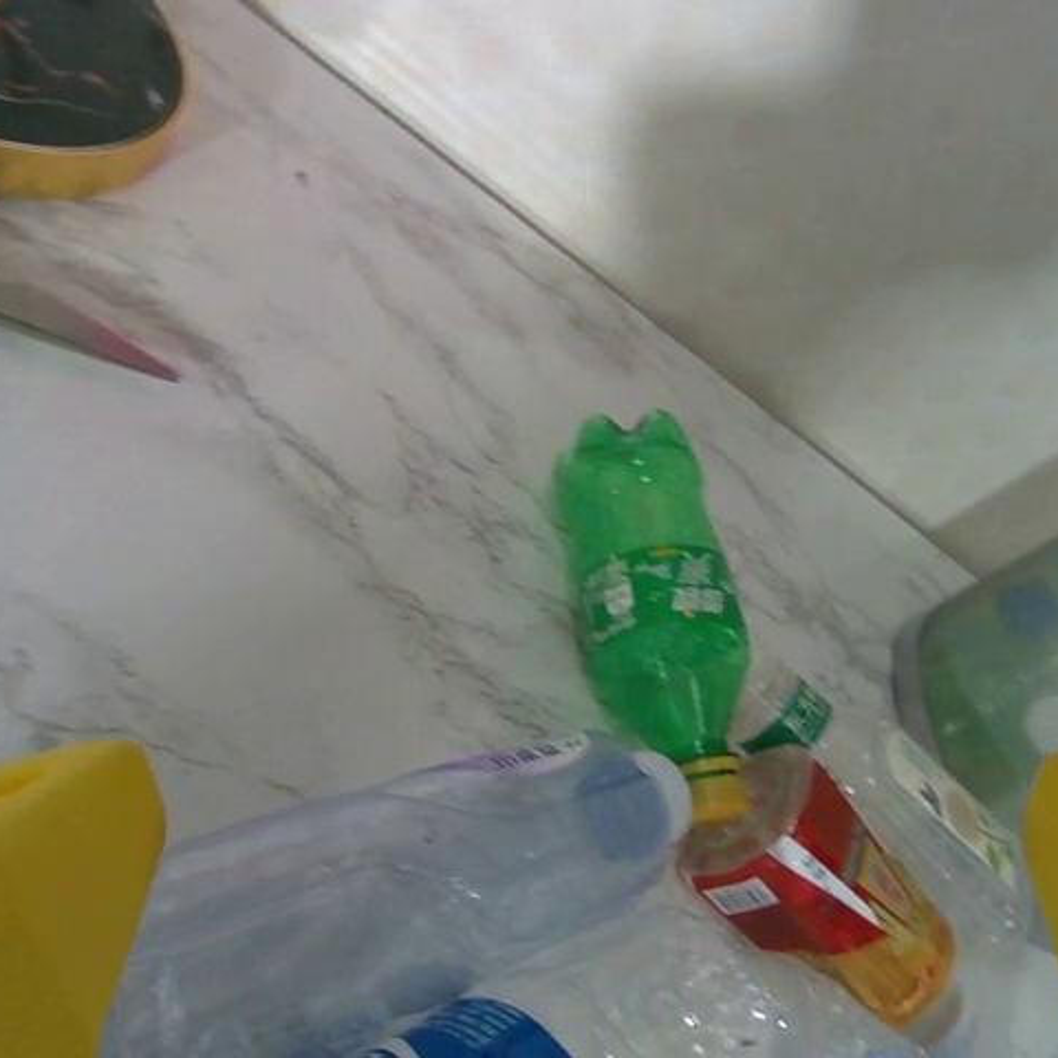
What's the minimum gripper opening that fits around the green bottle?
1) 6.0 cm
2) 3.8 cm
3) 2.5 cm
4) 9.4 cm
1
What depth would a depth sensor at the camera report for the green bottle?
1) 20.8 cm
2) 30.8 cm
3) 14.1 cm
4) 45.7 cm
2
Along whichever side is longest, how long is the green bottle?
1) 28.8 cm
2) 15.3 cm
2
